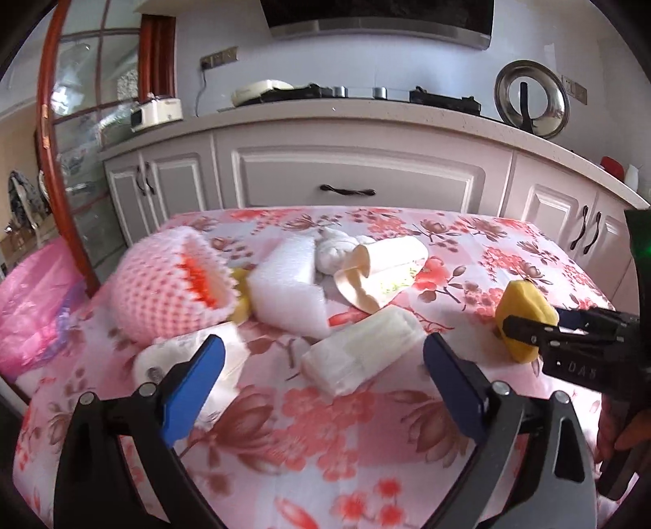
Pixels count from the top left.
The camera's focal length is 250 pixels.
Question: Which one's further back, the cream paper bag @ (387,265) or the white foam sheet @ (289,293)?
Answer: The cream paper bag

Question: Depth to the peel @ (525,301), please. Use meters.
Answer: 0.158 meters

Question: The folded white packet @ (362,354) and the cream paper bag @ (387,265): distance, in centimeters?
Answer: 9.1 centimeters

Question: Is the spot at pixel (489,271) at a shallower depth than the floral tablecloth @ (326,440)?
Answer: No

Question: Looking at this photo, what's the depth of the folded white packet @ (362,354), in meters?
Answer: 0.161 meters

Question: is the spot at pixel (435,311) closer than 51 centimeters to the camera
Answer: Yes

